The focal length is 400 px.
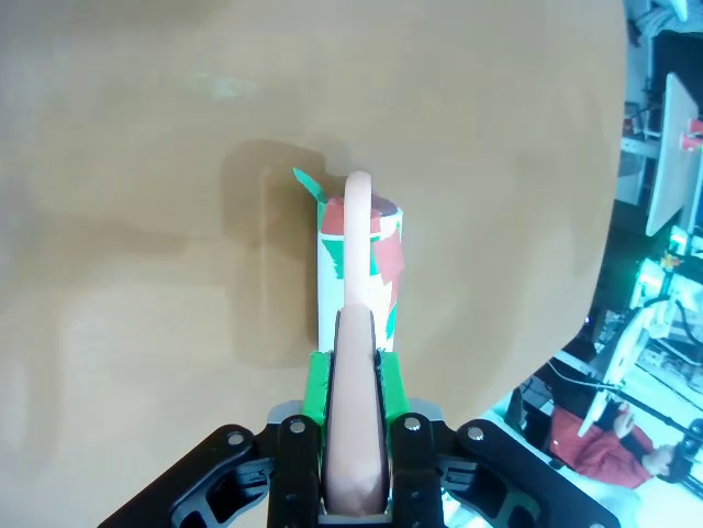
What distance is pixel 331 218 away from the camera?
189 mm

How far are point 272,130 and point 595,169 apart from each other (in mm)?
464

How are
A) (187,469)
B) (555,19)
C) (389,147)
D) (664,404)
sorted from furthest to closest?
1. (664,404)
2. (555,19)
3. (389,147)
4. (187,469)

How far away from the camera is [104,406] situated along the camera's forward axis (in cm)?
18.0

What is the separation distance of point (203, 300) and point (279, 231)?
5.5cm

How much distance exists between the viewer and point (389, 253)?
7.53 inches

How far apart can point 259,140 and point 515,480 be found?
0.591 ft

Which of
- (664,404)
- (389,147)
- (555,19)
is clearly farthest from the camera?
(664,404)

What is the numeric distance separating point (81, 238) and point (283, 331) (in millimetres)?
129

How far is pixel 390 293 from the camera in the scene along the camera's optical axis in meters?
0.202

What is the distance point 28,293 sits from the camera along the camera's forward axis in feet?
0.460

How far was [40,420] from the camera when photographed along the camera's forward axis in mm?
155

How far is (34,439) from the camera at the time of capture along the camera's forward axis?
155 millimetres

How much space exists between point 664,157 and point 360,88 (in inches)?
54.38

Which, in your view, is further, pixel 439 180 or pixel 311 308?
pixel 439 180

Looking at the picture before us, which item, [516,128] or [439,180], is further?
[516,128]

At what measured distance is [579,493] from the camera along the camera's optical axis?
77 millimetres

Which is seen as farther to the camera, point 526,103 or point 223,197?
point 526,103

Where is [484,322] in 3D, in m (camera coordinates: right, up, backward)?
(0.135, -0.053, -0.386)

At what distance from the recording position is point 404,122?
9.47 inches

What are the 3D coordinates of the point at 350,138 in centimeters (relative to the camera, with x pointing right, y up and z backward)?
(0.0, 7.6, -22.1)

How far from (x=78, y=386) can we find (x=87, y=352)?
21mm

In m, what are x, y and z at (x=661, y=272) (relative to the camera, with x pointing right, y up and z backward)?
(1.201, -0.008, -1.213)
